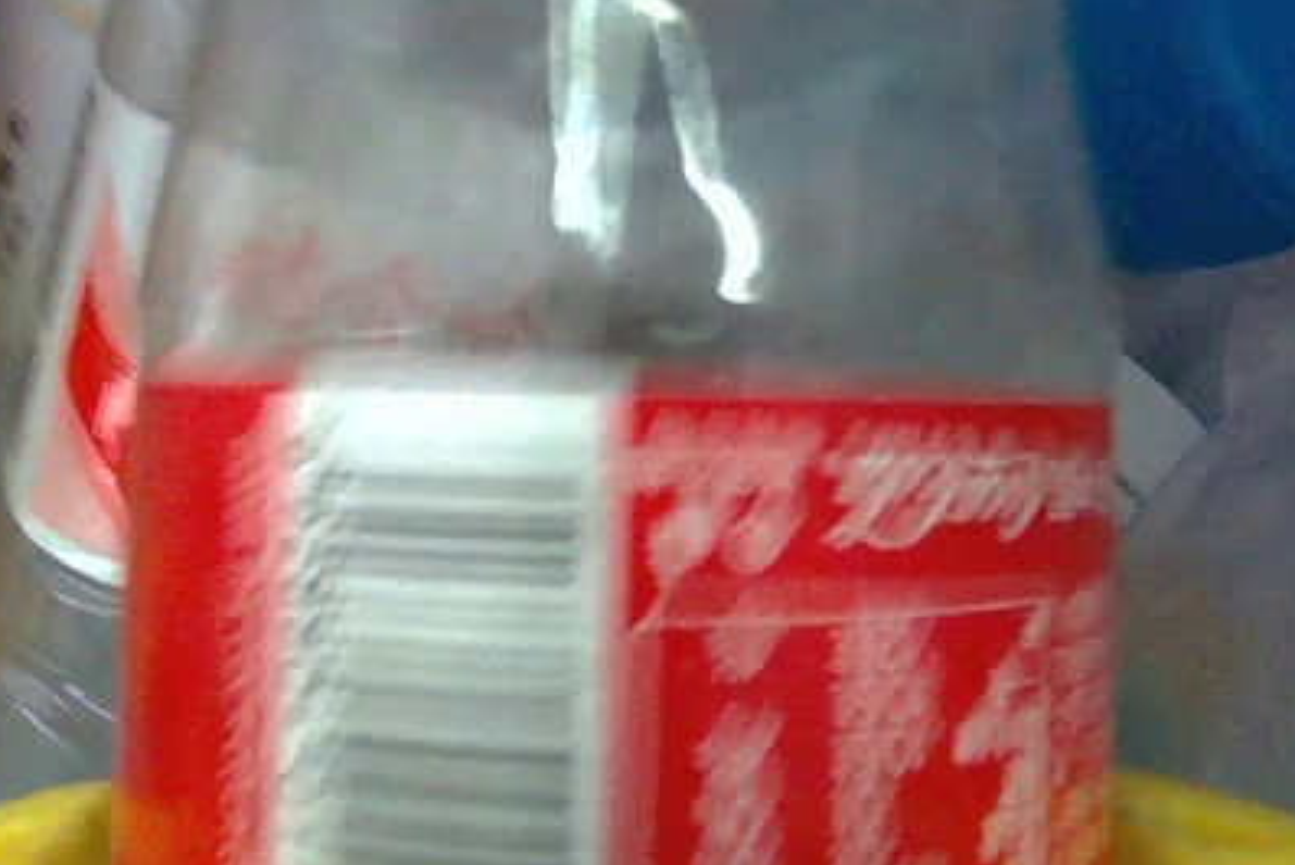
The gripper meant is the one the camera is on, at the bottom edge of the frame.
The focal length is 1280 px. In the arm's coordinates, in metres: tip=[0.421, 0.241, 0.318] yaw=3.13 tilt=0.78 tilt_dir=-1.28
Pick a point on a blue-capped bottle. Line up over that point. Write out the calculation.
Blue-capped bottle: pixel (1234, 76)
Where the gripper would land: (599, 839)
Offset right in the picture: about 0.053 m
Offset up in the picture: about 0.057 m
Picture right, in the arm's axes = (cos(yaw), sin(yaw)) = (cos(3.13), sin(3.13)) = (-1.000, 0.012)
Picture up, in the arm's axes = (-sin(yaw), cos(yaw)) = (-0.012, -1.000)
Move = offset right * picture right + offset up * picture up = 0.053 * (-1.000, 0.012) + 0.057 * (-0.012, -1.000) = (-0.054, -0.056) m
Target = tip + move = (0.421, 0.241) + (-0.054, -0.056) = (0.367, 0.185) m
Length of the move = sqrt((-0.054)^2 + (-0.056)^2) = 0.078 m
Lined up already (within 0.02 m)? 0.078 >= 0.02, so no
